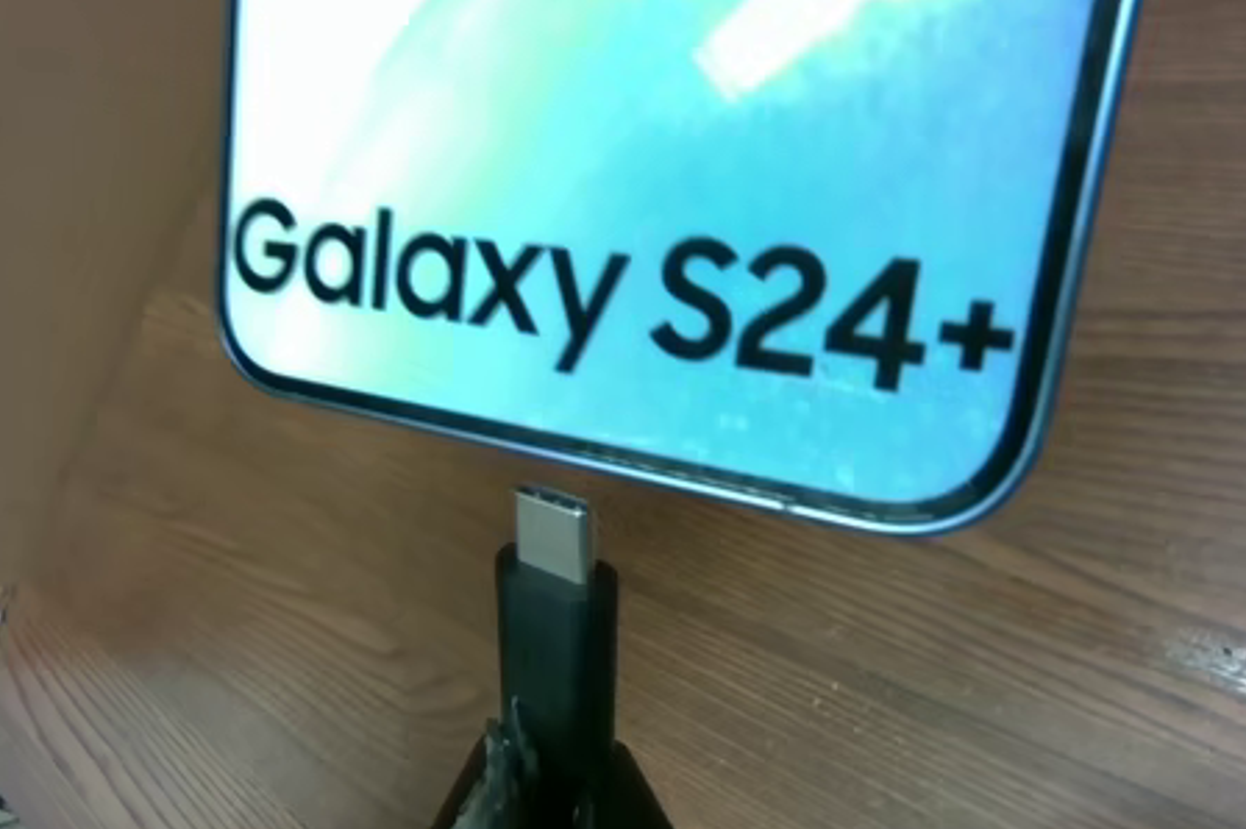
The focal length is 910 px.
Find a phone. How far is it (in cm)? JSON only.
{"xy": [657, 204], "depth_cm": 7.0}
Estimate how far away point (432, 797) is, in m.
0.484
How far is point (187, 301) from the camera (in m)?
0.786
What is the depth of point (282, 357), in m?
0.086
